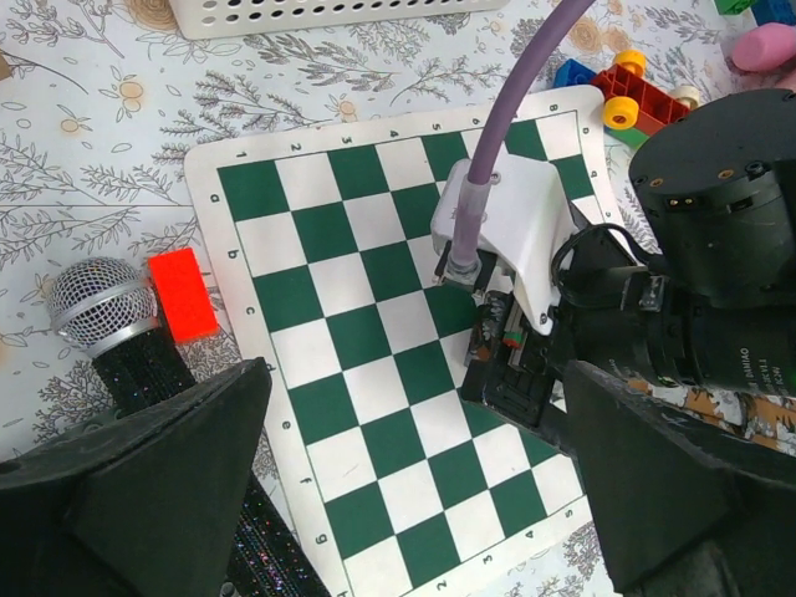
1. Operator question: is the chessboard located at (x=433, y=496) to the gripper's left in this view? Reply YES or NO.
NO
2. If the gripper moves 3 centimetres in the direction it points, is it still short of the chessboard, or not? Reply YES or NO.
YES
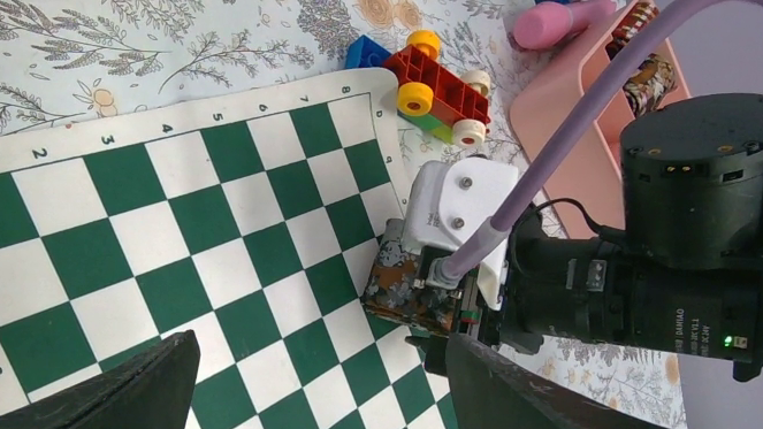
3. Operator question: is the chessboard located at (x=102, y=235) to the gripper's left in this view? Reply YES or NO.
YES
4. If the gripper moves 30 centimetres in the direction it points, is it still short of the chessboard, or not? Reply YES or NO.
NO
